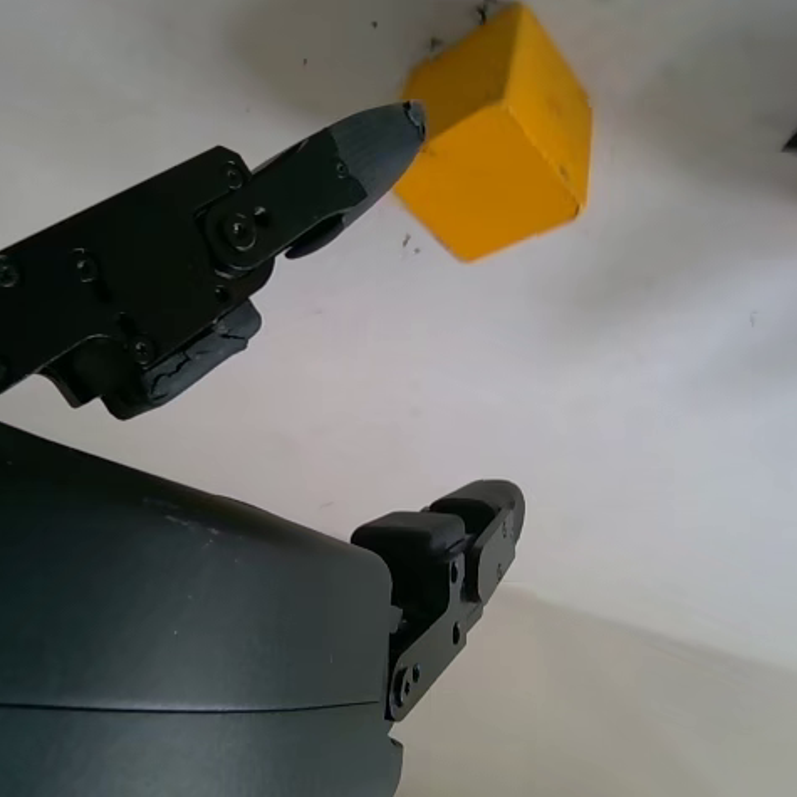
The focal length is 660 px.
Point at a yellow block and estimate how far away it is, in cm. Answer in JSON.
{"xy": [499, 136], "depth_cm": 18.1}
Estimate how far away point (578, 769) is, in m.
0.630
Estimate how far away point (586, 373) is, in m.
0.337
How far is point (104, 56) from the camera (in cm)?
25.2
